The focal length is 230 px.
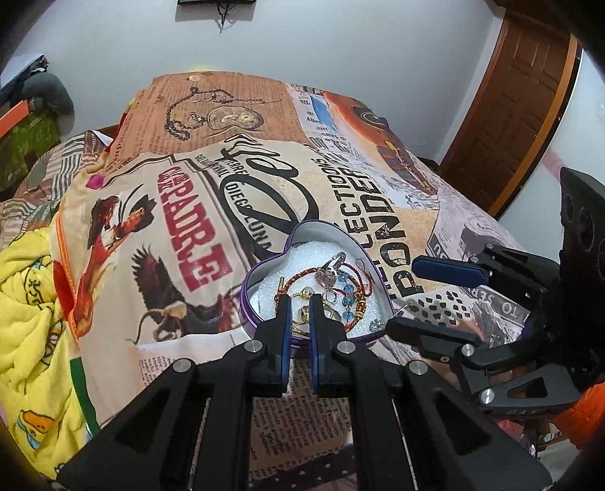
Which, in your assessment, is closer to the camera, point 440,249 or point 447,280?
point 447,280

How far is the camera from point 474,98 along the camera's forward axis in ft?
4.364

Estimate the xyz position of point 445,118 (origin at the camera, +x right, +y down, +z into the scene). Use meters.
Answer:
(1.284, -1.137, 1.595)

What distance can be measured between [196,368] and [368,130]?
679 mm

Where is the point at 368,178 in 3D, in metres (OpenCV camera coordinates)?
(0.087, -0.087, 0.295)

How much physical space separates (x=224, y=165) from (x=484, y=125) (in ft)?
7.084

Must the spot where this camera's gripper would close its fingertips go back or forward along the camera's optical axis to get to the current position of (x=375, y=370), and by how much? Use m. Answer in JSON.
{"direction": "back", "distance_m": 0.067}

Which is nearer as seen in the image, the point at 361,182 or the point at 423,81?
the point at 361,182

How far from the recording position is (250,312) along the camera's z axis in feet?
0.423

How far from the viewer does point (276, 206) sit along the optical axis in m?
0.213

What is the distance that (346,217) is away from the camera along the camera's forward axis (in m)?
0.233

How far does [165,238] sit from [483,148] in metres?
2.190

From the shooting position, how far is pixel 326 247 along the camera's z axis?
18.2cm

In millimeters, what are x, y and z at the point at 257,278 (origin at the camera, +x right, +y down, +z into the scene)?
(-29, 22, 144)

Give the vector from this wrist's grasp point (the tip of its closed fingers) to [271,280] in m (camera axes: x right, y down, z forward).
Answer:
(-0.021, -0.010, 0.021)

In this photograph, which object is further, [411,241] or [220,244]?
[411,241]

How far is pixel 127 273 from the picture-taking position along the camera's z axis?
153mm

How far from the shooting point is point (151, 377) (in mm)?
120

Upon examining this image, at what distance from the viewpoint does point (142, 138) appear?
31.9cm

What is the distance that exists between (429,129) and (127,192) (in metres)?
2.194

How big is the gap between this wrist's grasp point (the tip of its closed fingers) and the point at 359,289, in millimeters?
52

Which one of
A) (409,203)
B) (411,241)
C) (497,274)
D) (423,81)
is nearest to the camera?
(497,274)

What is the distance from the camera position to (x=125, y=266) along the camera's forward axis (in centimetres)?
15.6

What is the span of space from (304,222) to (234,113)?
1.435 feet

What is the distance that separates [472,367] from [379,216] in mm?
187

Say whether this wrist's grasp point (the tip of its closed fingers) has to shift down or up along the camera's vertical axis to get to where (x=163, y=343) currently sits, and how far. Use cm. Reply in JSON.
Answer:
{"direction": "down", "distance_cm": 3.6}

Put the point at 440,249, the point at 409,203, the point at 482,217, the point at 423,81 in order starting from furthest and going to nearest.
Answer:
the point at 423,81
the point at 482,217
the point at 409,203
the point at 440,249
